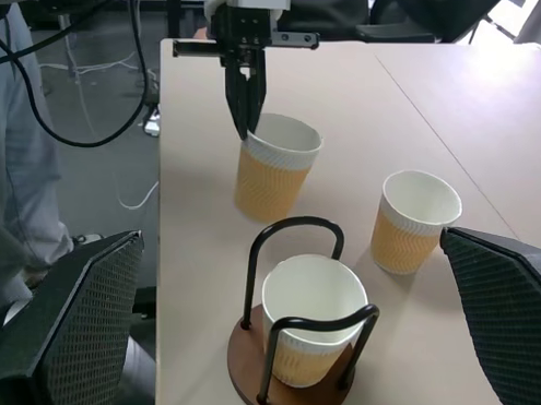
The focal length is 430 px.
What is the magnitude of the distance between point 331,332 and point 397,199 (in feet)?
0.630

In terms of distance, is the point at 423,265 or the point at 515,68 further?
the point at 515,68

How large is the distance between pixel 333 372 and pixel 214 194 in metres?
0.231

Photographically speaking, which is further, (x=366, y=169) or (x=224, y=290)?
(x=366, y=169)

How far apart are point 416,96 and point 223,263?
1.527 feet

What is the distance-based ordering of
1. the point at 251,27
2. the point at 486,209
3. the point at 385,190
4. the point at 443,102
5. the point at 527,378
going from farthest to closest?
1. the point at 443,102
2. the point at 486,209
3. the point at 385,190
4. the point at 251,27
5. the point at 527,378

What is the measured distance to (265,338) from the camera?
32.2 centimetres

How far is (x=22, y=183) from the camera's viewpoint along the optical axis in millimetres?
844

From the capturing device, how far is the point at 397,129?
0.631m

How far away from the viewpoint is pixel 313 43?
15.45 inches

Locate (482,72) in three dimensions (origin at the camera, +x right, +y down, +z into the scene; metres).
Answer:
(0.388, -0.239, 0.802)

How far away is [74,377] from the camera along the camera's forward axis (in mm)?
65

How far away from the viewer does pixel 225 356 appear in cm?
35.8

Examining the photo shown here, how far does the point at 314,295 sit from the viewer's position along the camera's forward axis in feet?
1.024

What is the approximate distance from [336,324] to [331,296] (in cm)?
5.1

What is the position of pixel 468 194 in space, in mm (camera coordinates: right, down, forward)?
(240, -9, 537)

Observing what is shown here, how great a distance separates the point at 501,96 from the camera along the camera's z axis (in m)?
0.743

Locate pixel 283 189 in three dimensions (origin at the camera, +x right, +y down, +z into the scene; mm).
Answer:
(12, -13, 417)

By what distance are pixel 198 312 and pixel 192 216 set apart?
118mm

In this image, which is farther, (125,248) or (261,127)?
(261,127)

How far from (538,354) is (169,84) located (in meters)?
0.642

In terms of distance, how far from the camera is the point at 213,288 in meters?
0.403

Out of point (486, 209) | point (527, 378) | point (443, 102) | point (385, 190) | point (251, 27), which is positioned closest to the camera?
point (527, 378)
